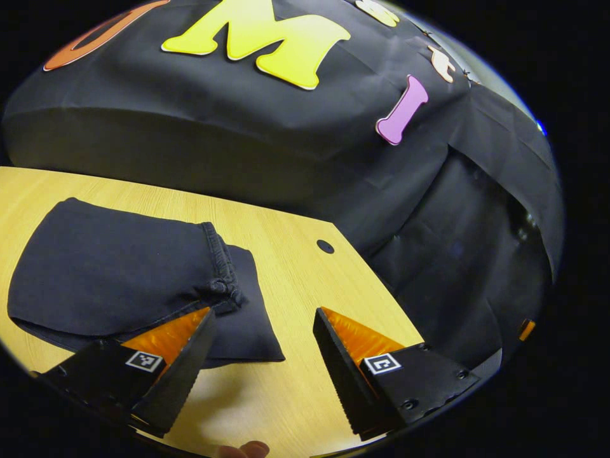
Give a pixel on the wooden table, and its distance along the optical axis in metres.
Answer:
(311,287), 0.342 metres

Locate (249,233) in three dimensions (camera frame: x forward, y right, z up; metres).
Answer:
(0.380, -0.106, -0.010)

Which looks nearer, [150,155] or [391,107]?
[150,155]

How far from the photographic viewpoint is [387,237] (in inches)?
35.07

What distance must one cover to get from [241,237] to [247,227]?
0.04 meters

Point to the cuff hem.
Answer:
[219, 268]

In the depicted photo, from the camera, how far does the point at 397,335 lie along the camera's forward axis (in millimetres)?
334

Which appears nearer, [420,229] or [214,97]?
[214,97]

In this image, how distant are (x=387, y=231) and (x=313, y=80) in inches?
28.60

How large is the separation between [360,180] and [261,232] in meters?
0.36

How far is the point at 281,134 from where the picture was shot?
0.38m

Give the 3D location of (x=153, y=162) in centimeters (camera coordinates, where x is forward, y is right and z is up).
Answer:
(30.0, -29.3, 15.5)

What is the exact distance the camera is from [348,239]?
77.8 centimetres

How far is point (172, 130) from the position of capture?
10.84 inches

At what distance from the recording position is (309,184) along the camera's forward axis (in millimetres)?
521

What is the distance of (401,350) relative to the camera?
7.4 cm

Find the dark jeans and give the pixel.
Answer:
(120, 279)

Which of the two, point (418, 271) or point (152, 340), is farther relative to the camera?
point (418, 271)

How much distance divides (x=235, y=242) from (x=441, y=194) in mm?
857

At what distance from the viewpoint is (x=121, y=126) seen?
21.5cm
